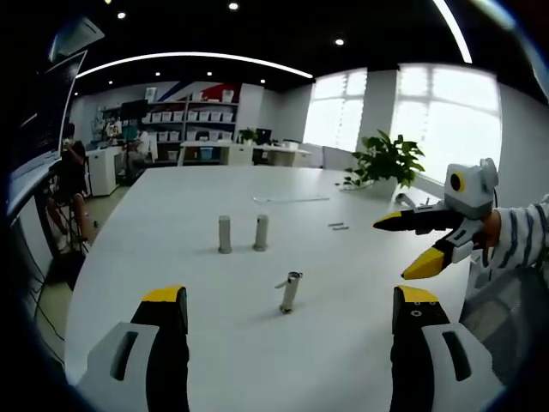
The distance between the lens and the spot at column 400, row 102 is 2059 mm.
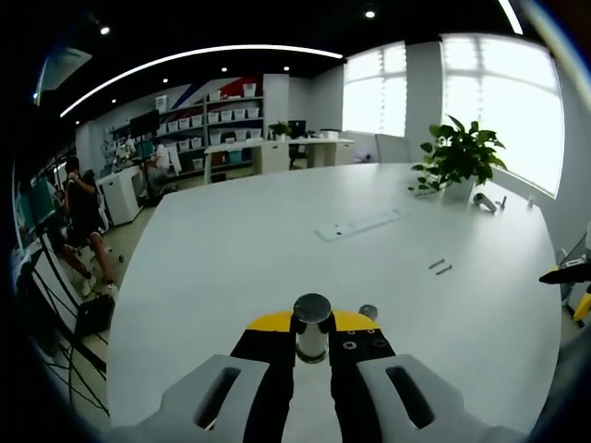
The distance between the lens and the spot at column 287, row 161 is 2694 mm.
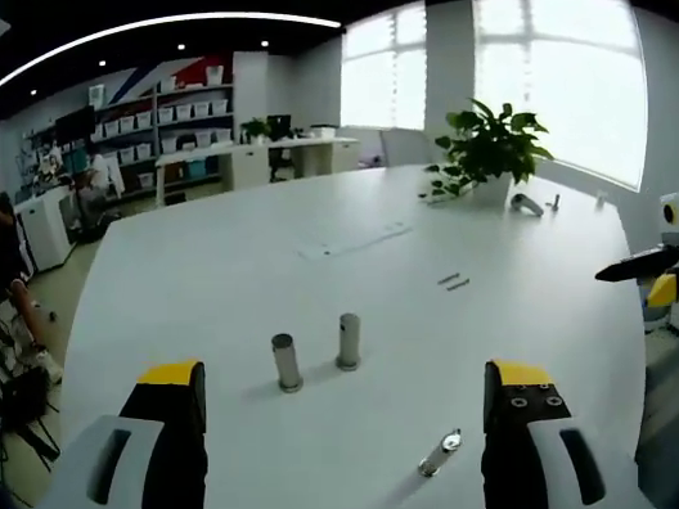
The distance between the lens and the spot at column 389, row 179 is 1072 mm.
